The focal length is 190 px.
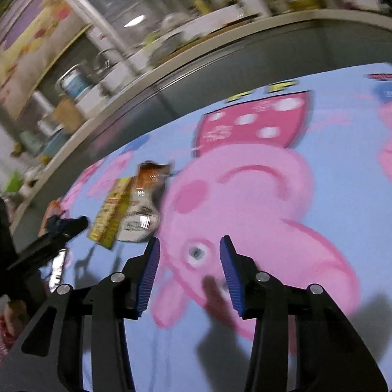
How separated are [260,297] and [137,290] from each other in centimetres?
5.1

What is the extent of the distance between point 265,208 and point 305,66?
30.13 inches

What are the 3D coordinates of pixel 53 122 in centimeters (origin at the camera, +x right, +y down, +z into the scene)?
(-113.8, -60.3, 107.7)

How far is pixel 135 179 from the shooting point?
272 millimetres

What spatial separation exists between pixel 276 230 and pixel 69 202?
64.9 centimetres

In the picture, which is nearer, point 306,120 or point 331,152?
point 331,152

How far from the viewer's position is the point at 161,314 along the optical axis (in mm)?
149

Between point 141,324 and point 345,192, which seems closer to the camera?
point 345,192

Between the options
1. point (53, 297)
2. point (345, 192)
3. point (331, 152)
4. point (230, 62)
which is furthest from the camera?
point (230, 62)

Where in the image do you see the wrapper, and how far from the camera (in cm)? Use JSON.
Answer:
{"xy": [144, 205], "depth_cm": 23.9}

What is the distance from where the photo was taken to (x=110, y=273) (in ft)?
0.72

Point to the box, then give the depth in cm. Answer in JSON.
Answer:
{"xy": [110, 211], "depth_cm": 26.0}

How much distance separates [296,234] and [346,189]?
0.06 m

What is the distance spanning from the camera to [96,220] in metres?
0.28

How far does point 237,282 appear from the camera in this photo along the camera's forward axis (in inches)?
2.92

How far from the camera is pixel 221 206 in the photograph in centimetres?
18.9

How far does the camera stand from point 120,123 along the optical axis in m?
0.66

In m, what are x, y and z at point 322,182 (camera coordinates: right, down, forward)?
(0.115, -0.012, 0.139)

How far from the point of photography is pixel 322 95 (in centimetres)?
19.4
